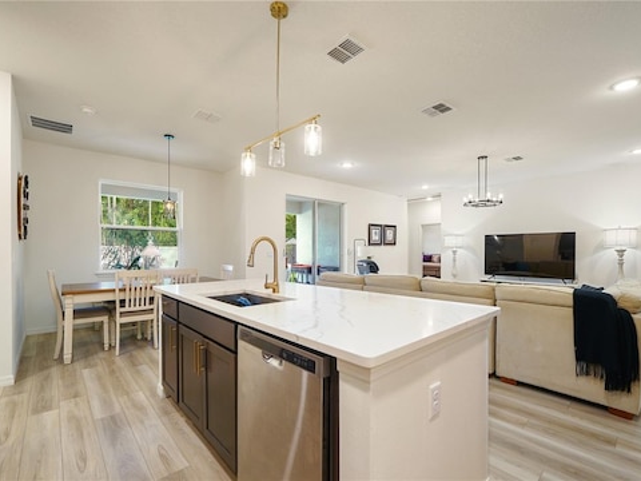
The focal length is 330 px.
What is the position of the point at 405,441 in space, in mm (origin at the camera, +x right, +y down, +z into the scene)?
(285, 672, 1088)

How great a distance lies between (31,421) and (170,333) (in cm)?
107

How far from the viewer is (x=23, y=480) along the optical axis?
172 centimetres

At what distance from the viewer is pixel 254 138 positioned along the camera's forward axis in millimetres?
4195

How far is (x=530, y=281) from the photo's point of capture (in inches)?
249

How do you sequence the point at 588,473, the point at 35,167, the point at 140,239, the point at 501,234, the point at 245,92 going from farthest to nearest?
the point at 501,234, the point at 140,239, the point at 35,167, the point at 245,92, the point at 588,473

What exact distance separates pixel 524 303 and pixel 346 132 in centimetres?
263

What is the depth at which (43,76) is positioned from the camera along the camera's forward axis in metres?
2.77

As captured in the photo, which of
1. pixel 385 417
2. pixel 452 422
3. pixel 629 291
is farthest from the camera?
pixel 629 291

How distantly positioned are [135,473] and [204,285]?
3.98 feet

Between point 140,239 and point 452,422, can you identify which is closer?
point 452,422

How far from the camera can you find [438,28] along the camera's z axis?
2102 millimetres

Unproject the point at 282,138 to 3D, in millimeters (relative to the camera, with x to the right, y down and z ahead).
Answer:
(-498, -1354, 4337)

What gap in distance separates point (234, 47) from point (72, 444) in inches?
110

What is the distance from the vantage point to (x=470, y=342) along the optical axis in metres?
1.44

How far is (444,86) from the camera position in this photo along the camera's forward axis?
2.83 m

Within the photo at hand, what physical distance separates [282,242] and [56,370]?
11.7ft

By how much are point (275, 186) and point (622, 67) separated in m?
4.63

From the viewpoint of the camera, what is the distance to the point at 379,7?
1921mm

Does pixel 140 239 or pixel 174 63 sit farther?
pixel 140 239

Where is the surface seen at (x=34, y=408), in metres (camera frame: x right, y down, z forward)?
(-2.12, 1.24, 2.46)

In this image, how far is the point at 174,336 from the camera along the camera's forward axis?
90.9 inches

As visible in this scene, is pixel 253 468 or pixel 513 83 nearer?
pixel 253 468
